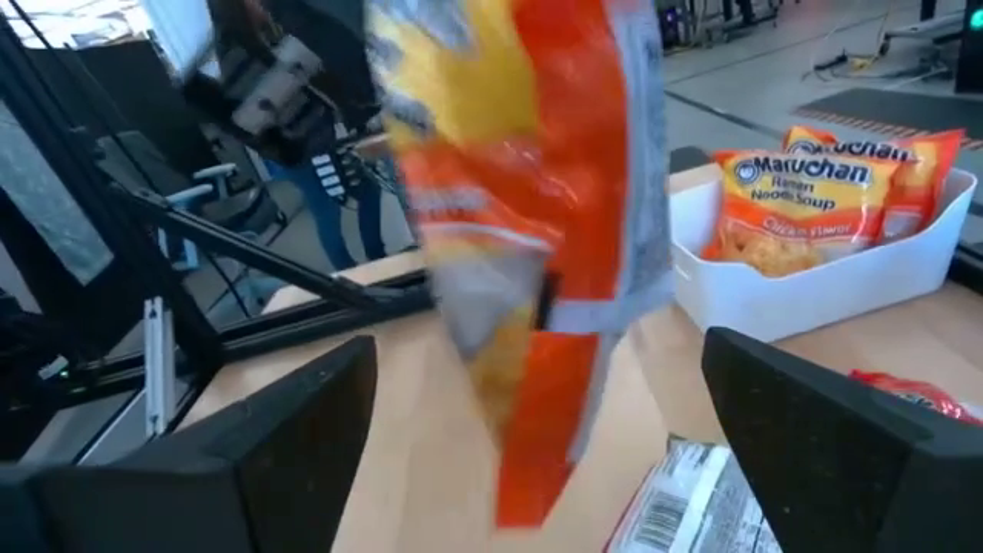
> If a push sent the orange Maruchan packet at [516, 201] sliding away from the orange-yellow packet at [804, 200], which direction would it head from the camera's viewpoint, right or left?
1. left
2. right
1. left
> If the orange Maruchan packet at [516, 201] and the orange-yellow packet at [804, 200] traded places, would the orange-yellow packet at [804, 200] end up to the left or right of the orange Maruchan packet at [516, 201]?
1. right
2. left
2. left
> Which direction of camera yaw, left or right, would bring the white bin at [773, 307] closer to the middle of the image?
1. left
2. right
2. right
